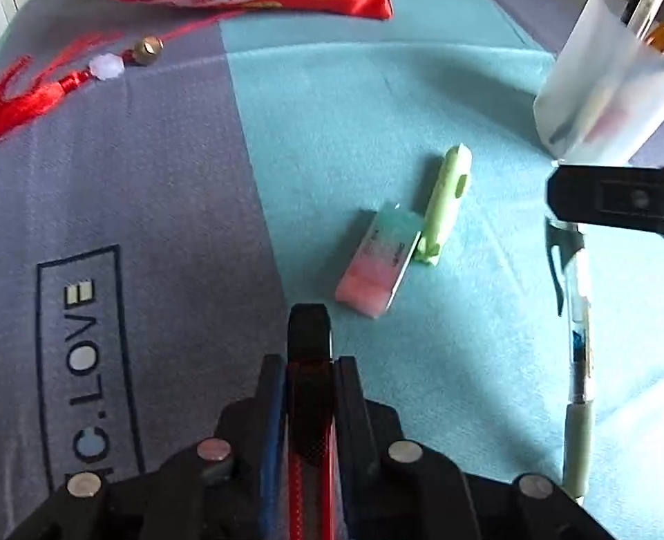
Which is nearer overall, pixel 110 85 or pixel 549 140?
pixel 110 85

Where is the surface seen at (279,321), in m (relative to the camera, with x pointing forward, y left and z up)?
(0.156, 0.019, -0.019)

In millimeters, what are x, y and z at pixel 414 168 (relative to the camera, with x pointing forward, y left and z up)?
(200, -41, 49)

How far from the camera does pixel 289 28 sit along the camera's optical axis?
0.792 feet

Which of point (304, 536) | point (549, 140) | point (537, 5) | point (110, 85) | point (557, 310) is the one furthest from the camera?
point (537, 5)

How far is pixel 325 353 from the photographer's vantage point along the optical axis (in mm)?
118

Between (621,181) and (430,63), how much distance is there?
0.181 m

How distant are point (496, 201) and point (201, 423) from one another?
166mm

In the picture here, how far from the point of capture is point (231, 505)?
2.70 inches

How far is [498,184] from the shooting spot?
20.5 cm

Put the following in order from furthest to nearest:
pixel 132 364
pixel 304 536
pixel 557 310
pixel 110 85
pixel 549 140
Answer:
pixel 549 140 > pixel 110 85 > pixel 557 310 > pixel 132 364 > pixel 304 536

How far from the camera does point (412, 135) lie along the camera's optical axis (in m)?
0.210

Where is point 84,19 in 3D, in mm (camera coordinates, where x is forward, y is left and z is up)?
(231, 179, 183)

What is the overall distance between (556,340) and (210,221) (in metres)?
0.159

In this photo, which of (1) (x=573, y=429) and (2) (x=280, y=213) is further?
(2) (x=280, y=213)

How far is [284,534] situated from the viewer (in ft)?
0.390

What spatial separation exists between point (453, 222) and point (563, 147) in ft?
0.327

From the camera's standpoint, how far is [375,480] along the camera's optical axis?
0.247ft

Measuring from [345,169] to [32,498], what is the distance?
0.626 feet

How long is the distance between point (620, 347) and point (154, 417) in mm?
207

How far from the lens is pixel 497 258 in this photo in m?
0.183

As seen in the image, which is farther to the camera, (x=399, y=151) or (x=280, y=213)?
(x=399, y=151)

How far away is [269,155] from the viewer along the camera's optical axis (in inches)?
7.48
